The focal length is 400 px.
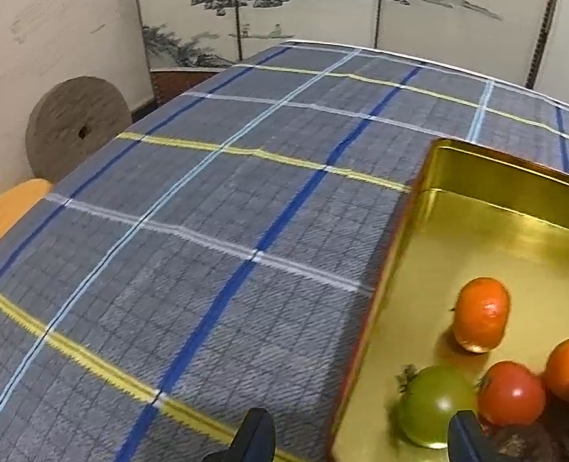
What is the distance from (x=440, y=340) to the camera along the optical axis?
19.6cm

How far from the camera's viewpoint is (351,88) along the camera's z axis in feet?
1.498

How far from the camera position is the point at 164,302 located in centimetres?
23.5

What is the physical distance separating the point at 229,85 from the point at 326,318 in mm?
373

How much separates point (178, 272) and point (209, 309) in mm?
39

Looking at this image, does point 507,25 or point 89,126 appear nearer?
point 507,25

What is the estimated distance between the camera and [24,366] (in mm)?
208

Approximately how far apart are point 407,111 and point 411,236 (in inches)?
8.23

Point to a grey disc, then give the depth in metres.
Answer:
(76,124), 1.349 metres

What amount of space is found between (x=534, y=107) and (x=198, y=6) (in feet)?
4.131

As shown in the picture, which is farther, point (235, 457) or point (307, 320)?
point (307, 320)

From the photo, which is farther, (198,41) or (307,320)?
(198,41)

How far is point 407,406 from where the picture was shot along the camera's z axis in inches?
5.73

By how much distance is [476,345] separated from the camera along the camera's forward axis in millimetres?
175

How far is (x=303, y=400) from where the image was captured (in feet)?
0.593

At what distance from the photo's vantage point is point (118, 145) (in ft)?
1.311

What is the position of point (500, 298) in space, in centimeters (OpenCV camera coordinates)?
(10.5, 3.0, 17.2)

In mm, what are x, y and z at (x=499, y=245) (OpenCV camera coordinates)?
(147, 6, 246)
